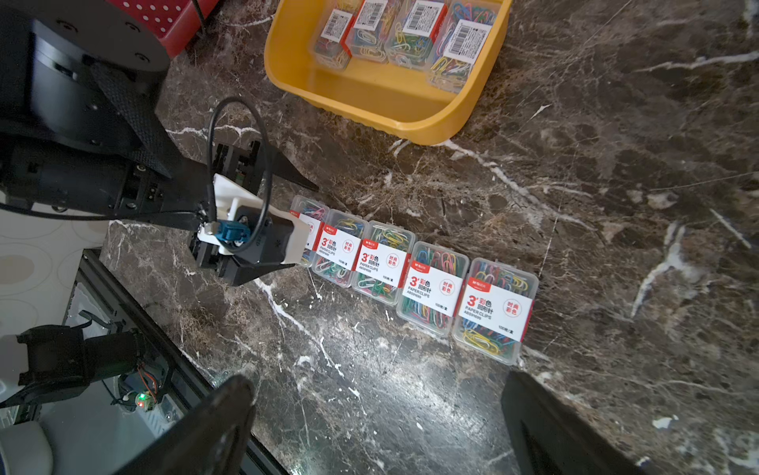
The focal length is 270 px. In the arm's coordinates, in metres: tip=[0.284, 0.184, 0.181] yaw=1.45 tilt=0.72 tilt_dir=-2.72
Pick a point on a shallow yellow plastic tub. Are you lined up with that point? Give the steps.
Shallow yellow plastic tub: at (386, 96)
Going straight down, the gripper lands at: (449, 323)
Gap right in the picture: about -0.067 m
Gap up in the picture: about 0.224 m
Picture right, in the arm's axes = (cos(yaw), sin(yaw)) = (cos(1.45), sin(1.45)) = (0.121, 0.993)
Picture up, in the arm's axes = (-sin(yaw), cos(yaw)) = (-0.993, 0.121)
Move = gap right * picture right + gap up * picture up = -0.067 * (0.121, 0.993) + 0.224 * (-0.993, 0.121) = (-0.231, -0.039) m
Target = tip + move = (0.284, 0.184) + (-0.231, -0.039) = (0.053, 0.145) m
Distance to move = sqrt((-0.231)^2 + (-0.039)^2) = 0.234 m
Lined up (within 0.02 m)? 0.234 >= 0.02, so no
